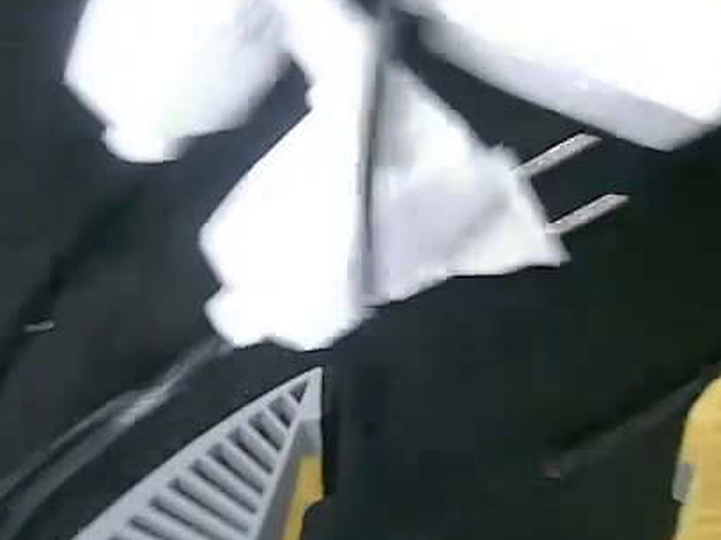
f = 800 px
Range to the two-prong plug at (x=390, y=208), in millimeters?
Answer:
143 millimeters
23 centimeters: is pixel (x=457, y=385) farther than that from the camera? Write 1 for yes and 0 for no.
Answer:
0
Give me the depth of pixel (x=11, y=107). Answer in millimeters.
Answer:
164 millimeters
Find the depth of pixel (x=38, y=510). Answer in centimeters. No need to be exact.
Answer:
19 centimeters
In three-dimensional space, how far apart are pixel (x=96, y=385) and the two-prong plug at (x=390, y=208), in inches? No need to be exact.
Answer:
3 inches
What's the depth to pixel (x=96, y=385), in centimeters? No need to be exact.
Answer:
18 centimeters
